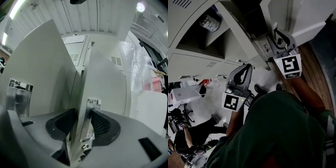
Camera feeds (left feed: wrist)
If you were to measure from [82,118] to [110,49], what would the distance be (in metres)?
0.433

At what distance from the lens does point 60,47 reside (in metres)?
0.114

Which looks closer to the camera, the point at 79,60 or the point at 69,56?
the point at 69,56

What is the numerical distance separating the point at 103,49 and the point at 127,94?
1.075 ft

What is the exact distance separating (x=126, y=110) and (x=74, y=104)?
26.4cm

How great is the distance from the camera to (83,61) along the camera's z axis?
0.295m

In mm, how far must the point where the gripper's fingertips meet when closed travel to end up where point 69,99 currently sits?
141

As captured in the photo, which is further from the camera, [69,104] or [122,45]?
[122,45]

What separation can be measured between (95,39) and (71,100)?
0.522 m

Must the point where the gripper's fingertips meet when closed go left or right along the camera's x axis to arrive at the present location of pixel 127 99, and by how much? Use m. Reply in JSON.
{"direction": "right", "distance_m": 0.227}

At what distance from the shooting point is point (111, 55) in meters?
0.285

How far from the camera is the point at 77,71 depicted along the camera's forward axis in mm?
280

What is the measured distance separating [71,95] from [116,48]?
462mm

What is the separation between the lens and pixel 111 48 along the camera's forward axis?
304mm

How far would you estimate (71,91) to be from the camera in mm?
251

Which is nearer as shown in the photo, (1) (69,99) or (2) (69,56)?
(2) (69,56)

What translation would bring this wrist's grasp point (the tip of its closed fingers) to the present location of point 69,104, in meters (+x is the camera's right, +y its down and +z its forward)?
(-0.064, 0.052, 0.128)

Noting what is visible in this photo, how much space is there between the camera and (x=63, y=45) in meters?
0.120

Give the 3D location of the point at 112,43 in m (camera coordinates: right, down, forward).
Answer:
(0.244, -0.343, 0.318)

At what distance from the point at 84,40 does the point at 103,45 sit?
179mm

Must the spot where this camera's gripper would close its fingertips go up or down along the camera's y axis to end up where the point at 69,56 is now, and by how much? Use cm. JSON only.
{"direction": "up", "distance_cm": 15.8}

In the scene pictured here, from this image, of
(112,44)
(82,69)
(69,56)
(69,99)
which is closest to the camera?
(69,56)

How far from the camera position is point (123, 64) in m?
0.256

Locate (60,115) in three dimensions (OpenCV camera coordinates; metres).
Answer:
(-0.037, 0.051, 0.068)

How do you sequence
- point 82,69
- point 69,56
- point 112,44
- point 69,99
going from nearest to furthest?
point 69,56
point 69,99
point 82,69
point 112,44

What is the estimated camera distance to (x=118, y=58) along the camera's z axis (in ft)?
0.892

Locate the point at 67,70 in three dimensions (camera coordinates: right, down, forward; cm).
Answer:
(-6.3, -5.3, 18.0)
